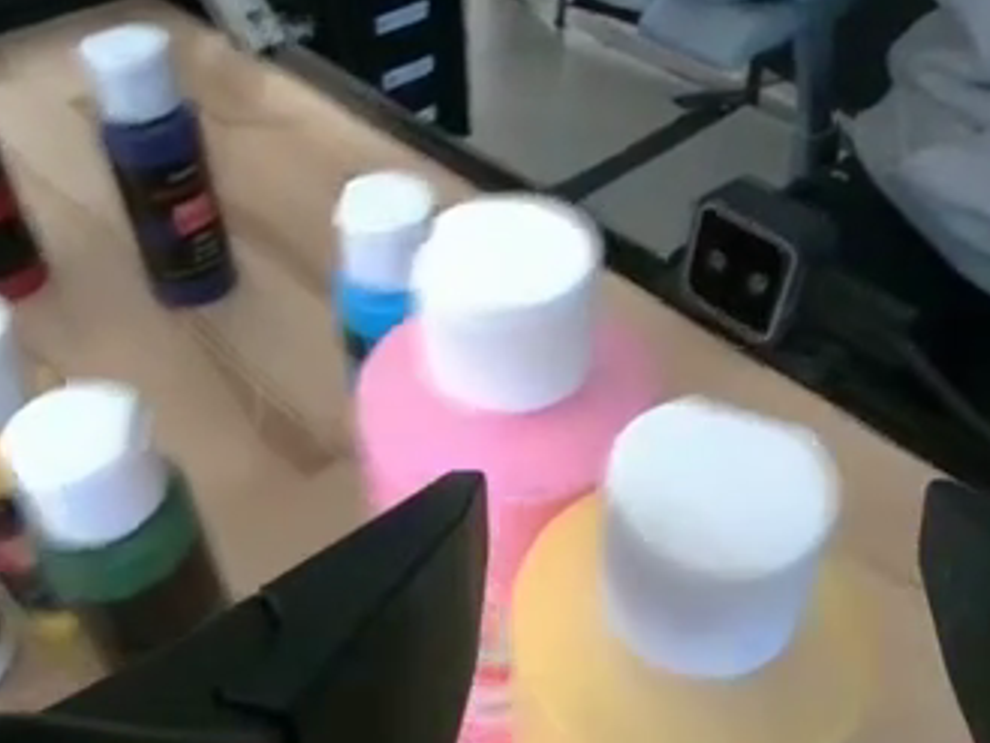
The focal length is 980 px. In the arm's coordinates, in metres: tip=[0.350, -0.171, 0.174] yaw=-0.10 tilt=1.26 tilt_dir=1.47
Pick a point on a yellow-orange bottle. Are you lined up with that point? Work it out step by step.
Yellow-orange bottle: at (690, 621)
Spot straight below the gripper: (716, 539)
Offset right in the picture ≈ -0.003 m
Offset up in the picture ≈ -0.005 m
Picture right, in the arm's axes = (cos(yaw), sin(yaw)) = (cos(-0.10), sin(-0.10)) = (0.995, -0.100)
Picture up, in the arm's axes = (-sin(yaw), cos(yaw)) = (0.100, 0.995)
Move = offset right * picture right + offset up * picture up = -0.003 * (0.995, -0.100) + (-0.005) * (0.100, 0.995) = (-0.003, -0.005) m
Goal = tip + move = (0.350, -0.171) + (-0.003, -0.005) = (0.347, -0.176) m
Length of the move = sqrt((-0.003)^2 + (-0.005)^2) = 0.006 m
Lined up (within 0.02 m)? 0.006 < 0.02, so yes
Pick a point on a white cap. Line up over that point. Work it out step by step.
White cap: at (723, 485)
Spot straight below the gripper: (716, 539)
Offset right in the picture ≈ 0.000 m
Offset up in the picture ≈ 0.005 m
Picture right, in the arm's axes = (cos(yaw), sin(yaw)) = (cos(-0.10), sin(-0.10)) = (0.995, -0.100)
Picture up, in the arm's axes = (-sin(yaw), cos(yaw)) = (0.100, 0.995)
Move = offset right * picture right + offset up * picture up = 0.000 * (0.995, -0.100) + 0.005 * (0.100, 0.995) = (0.001, 0.005) m
Goal = tip + move = (0.350, -0.171) + (0.001, 0.005) = (0.351, -0.166) m
Length of the move = sqrt(0.001^2 + 0.005^2) = 0.005 m
Lined up before the move (within 0.02 m)? 0.005 < 0.02, so yes
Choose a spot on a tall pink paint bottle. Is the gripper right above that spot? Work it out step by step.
Tall pink paint bottle: at (510, 380)
Spot straight below the gripper: (716, 539)
Offset right in the picture ≈ -0.028 m
Offset up in the picture ≈ 0.038 m
Picture right, in the arm's axes = (cos(yaw), sin(yaw)) = (cos(-0.10), sin(-0.10)) = (0.995, -0.100)
Picture up, in the arm's axes = (-sin(yaw), cos(yaw)) = (0.100, 0.995)
Move = offset right * picture right + offset up * picture up = -0.028 * (0.995, -0.100) + 0.038 * (0.100, 0.995) = (-0.024, 0.041) m
Goal = tip + move = (0.350, -0.171) + (-0.024, 0.041) = (0.326, -0.130) m
Length of the move = sqrt((-0.024)^2 + 0.041^2) = 0.048 m
Lined up (within 0.02 m)? 0.048 >= 0.02, so no
